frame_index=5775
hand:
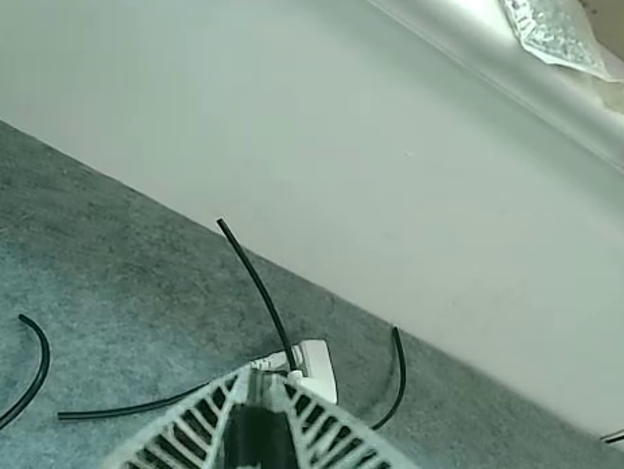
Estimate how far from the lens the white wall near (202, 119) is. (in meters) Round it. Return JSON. {"estimate_m": 0.42}
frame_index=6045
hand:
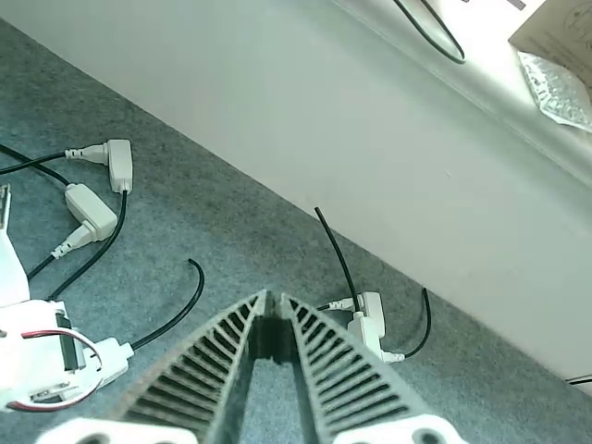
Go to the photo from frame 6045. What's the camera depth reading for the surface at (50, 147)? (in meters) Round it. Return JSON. {"estimate_m": 0.42}
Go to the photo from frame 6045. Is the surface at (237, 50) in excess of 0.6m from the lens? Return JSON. {"estimate": false}
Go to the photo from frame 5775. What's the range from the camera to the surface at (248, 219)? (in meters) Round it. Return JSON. {"estimate_m": 0.48}
